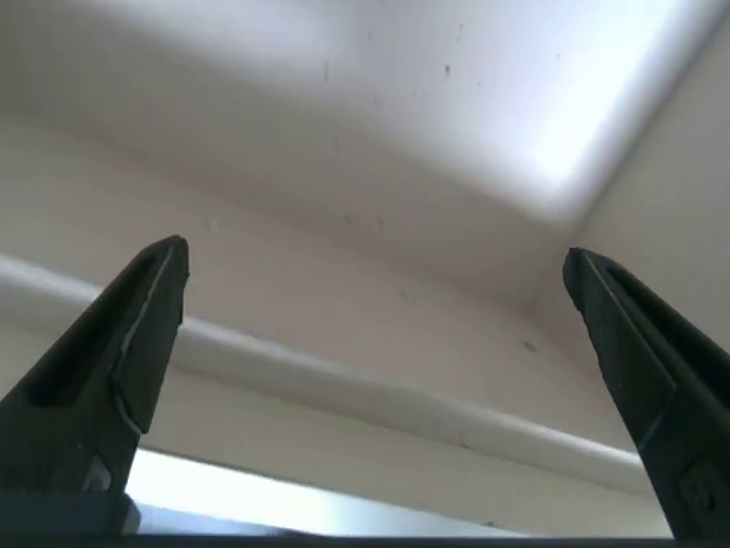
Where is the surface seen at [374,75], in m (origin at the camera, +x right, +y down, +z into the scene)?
(0.005, -0.103, 0.259)

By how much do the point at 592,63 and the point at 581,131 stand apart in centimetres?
3.7

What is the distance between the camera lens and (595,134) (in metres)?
0.293

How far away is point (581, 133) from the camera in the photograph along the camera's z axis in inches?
11.50

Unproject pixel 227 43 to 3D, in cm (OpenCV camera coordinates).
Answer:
(-6.5, -11.0, 23.4)

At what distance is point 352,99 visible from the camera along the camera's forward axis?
0.262 metres

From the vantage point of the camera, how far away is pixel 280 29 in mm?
239

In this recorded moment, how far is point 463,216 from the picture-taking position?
0.985 ft

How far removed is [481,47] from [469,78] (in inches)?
0.62

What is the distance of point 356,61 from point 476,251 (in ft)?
0.431

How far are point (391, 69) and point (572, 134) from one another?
114mm

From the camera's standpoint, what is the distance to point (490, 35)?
262 millimetres

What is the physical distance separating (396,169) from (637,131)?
0.141 meters

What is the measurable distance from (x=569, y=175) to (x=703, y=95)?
0.242ft

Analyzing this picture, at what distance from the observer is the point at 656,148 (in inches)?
10.93

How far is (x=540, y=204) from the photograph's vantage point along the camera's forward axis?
30.8 cm

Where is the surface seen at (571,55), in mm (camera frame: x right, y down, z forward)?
(111, -118, 272)

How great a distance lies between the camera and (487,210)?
0.303m
